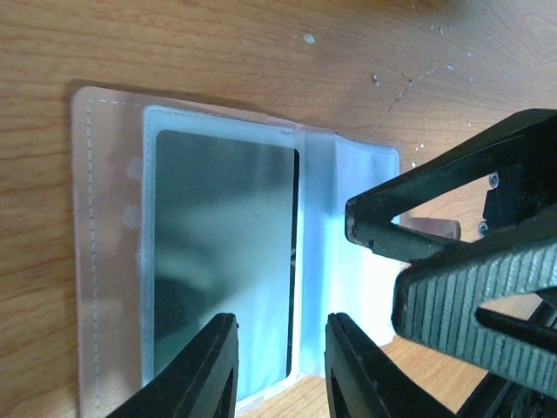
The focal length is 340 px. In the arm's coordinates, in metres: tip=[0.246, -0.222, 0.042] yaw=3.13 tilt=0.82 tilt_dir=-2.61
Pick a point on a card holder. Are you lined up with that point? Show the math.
Card holder: pixel (224, 199)
Spot straight below the gripper: (235, 314)
Error right in the picture ~ -0.004 m
Error up in the picture ~ 0.038 m
Picture right, in the arm's axes = (cos(yaw), sin(yaw)) = (cos(3.13), sin(3.13)) = (-1.000, 0.012)
Picture up, in the arm's axes = (-sin(yaw), cos(yaw)) = (-0.012, -1.000)
Move = error right * picture right + error up * picture up = -0.004 * (-1.000, 0.012) + 0.038 * (-0.012, -1.000) = (0.004, -0.038) m
Goal = tip + move = (0.246, -0.222) + (0.004, -0.038) = (0.250, -0.260) m
Distance to move = sqrt(0.004**2 + (-0.038)**2) = 0.038 m
Lined up (within 0.02 m)? 0.038 >= 0.02, so no
